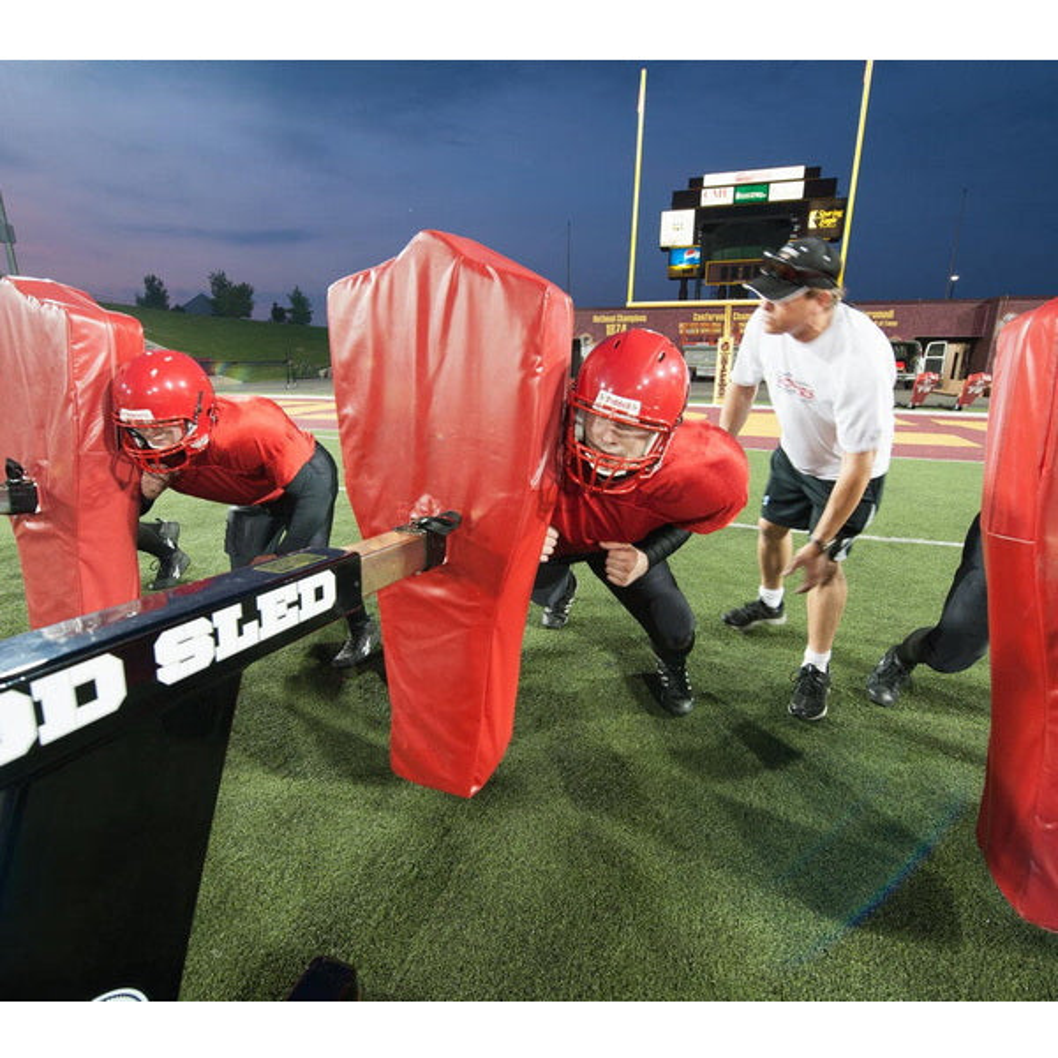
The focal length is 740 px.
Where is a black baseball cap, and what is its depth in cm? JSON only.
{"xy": [796, 268], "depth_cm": 203.3}
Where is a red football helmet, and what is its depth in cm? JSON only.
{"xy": [625, 402], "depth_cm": 147.7}
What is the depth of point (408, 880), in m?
1.574
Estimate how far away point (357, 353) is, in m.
1.507
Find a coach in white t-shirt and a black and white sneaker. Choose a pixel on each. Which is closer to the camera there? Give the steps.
Coach in white t-shirt: at (815, 443), depth ≈ 234.8 cm
Black and white sneaker: at (755, 616), depth ≈ 281.3 cm
Compare the depths: 234.8 < 281.3
Closer to the camera: coach in white t-shirt
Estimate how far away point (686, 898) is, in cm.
154.9
